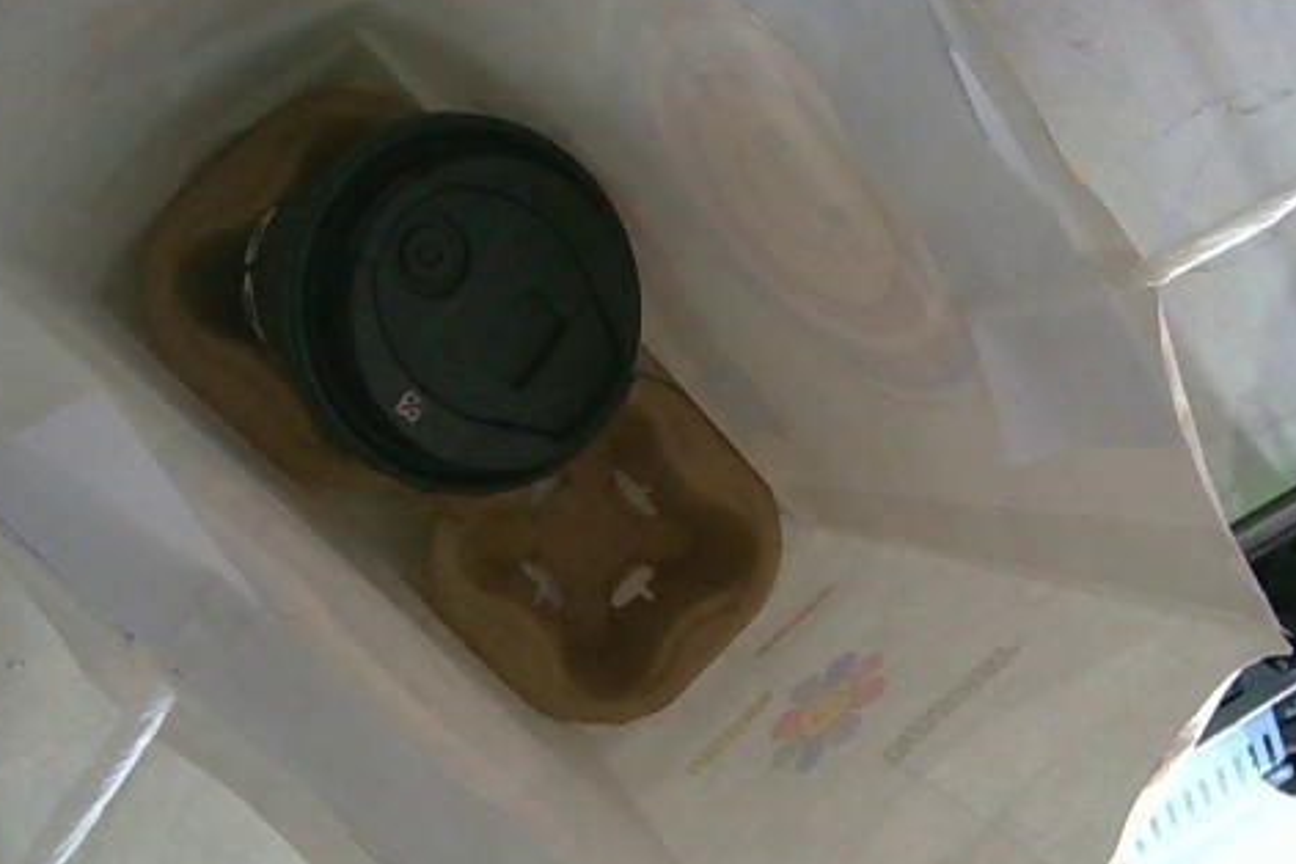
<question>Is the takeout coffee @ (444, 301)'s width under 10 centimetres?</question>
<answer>Yes</answer>
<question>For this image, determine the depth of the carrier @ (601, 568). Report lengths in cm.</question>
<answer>40.3</answer>
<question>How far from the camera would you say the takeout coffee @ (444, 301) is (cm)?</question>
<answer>24.0</answer>
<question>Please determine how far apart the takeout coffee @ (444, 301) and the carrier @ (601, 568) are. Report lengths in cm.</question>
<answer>17.3</answer>
